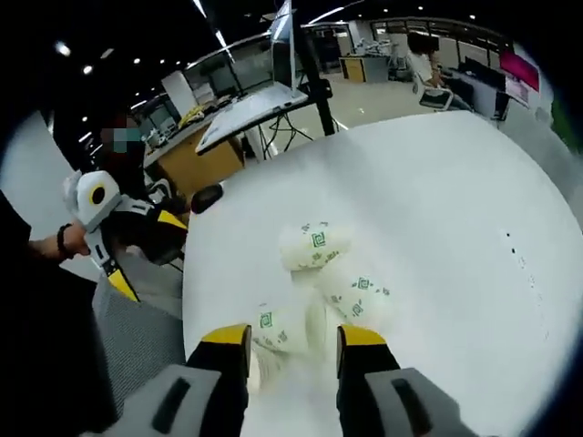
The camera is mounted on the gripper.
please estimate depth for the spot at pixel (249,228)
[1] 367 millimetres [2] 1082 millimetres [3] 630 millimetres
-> 1
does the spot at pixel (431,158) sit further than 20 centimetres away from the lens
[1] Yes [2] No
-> 1
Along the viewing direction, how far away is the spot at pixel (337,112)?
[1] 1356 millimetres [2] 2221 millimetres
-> 2
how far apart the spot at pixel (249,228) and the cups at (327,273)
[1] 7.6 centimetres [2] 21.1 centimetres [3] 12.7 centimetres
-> 2
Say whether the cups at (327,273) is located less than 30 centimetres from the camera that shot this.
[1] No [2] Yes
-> 2
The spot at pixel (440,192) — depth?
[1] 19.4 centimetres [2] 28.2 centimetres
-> 2
